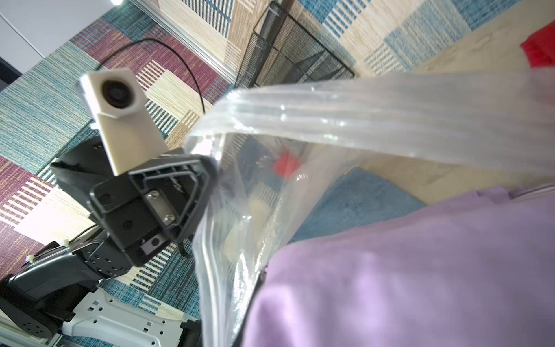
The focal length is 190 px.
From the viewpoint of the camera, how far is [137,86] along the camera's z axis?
0.164 meters

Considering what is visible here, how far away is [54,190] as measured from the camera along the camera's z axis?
616mm

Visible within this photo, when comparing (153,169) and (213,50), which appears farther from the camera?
(213,50)

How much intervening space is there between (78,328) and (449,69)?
2.745 ft

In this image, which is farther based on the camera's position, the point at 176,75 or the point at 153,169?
the point at 176,75

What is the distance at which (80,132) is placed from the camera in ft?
2.180

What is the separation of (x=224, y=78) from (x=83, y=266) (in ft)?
2.714

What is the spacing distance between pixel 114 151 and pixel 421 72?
0.614 m

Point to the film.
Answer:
(360, 120)

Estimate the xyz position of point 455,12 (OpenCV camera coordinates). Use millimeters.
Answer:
(377, -310, 403)

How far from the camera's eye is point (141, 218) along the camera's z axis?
161mm

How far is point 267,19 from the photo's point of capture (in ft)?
1.858

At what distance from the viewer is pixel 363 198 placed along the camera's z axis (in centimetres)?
36.7

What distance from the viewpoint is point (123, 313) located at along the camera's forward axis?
380 millimetres

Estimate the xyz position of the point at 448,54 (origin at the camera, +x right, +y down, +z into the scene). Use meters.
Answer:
(0.380, -0.239, 0.424)

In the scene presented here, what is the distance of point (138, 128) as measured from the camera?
0.170 meters

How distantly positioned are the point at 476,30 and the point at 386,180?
34.7cm

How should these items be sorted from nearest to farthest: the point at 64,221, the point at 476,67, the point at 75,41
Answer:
the point at 476,67
the point at 64,221
the point at 75,41
